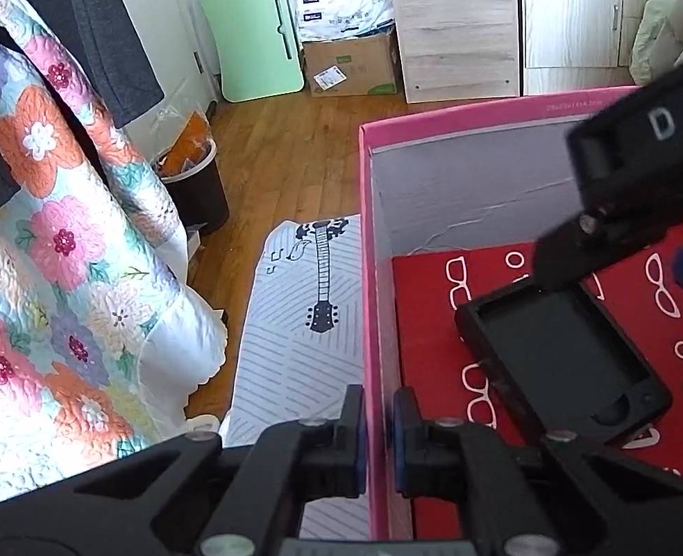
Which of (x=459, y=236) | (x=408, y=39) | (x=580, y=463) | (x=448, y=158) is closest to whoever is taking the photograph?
(x=580, y=463)

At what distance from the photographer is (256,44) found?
2074 mm

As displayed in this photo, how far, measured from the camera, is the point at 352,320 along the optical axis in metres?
0.276

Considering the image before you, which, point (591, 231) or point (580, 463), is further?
point (591, 231)

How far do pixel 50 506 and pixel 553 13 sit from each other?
1.951m

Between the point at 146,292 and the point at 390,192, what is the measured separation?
0.812 meters

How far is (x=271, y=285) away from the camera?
0.308m

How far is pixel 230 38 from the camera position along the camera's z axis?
2062 mm

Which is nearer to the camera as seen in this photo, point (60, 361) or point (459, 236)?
point (459, 236)

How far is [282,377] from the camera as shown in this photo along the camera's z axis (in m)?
0.258

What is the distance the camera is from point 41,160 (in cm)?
74.8

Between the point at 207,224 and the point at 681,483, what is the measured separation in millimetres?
1534

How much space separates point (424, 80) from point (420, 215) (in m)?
1.764

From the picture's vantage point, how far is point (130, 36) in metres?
0.653

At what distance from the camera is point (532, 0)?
153.8 centimetres

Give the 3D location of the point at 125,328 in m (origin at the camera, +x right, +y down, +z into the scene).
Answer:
(-0.413, 0.095, 0.929)

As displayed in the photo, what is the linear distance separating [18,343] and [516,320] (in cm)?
66.3

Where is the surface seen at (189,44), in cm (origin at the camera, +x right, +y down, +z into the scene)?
(-66.4, -99.5, 199.4)

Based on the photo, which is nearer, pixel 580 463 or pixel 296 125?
pixel 580 463

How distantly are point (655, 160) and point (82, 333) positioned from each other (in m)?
0.910

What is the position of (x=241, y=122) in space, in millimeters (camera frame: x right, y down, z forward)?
(-423, -648, 2081)

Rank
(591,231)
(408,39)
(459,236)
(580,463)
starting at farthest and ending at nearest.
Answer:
(408,39) → (459,236) → (591,231) → (580,463)

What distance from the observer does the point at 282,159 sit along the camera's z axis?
1802 millimetres
